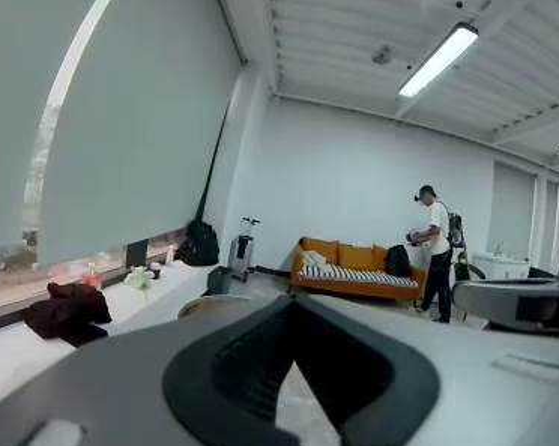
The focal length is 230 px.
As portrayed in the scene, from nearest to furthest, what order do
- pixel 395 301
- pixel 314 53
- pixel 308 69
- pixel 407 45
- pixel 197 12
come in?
pixel 197 12, pixel 407 45, pixel 314 53, pixel 308 69, pixel 395 301

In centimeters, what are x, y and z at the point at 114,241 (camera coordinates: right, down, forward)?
(-87.7, 12.2, 108.3)

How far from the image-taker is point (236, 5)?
1.35m

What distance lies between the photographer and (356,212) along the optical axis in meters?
3.25

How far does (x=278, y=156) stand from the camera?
10.634 ft

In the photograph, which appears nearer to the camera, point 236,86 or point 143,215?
point 143,215

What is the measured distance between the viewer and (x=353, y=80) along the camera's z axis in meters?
2.61

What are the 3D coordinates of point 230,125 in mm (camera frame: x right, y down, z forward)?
(-535, -1035, 2249)

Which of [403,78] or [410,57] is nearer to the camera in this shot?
[410,57]

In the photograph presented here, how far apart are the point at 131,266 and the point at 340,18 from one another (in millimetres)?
2740

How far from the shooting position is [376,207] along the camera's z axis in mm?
3226

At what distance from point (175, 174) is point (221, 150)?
81.2 cm

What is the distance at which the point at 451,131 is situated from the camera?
9.565ft

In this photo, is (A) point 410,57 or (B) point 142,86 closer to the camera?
(B) point 142,86

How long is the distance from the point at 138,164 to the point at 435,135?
4.06m

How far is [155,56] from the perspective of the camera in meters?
0.94

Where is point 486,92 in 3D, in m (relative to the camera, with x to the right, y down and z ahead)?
(2.652, -1.563, 1.930)

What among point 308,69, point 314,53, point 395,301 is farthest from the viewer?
point 395,301

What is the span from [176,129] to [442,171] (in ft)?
12.49

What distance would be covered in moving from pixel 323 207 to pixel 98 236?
2.79 metres

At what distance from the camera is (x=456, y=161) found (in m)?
3.10

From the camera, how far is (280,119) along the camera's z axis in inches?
126.19

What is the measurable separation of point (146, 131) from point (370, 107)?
312.0 centimetres
